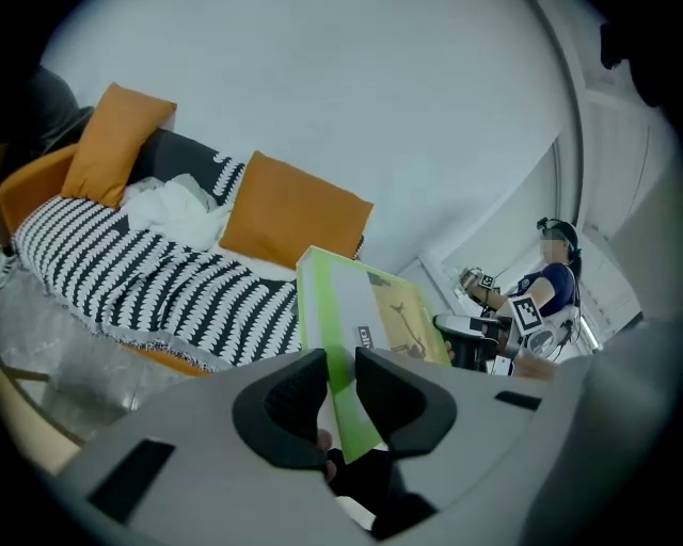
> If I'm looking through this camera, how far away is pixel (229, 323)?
Depth: 42.9 centimeters.
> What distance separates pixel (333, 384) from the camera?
Estimated at 10.4 centimeters.
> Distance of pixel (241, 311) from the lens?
47.7 centimeters or so.
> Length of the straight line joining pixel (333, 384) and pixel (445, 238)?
Around 119.1 centimeters.
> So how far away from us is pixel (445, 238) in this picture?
Looks like 99.7 centimeters.
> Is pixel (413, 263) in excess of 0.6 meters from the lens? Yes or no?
yes
